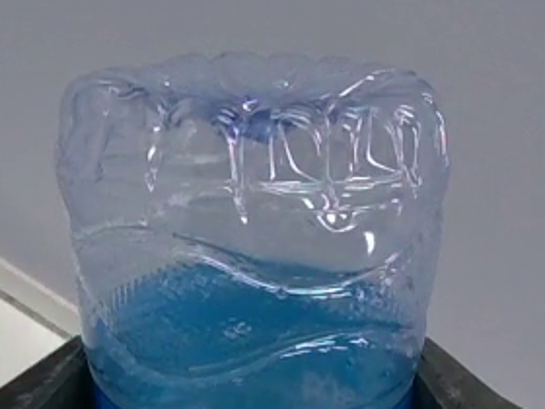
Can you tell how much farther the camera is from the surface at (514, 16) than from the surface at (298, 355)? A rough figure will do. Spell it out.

thirty-seven centimetres

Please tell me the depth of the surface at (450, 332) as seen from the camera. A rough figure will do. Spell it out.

sixty-two centimetres

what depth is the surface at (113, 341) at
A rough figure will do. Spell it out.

eleven centimetres

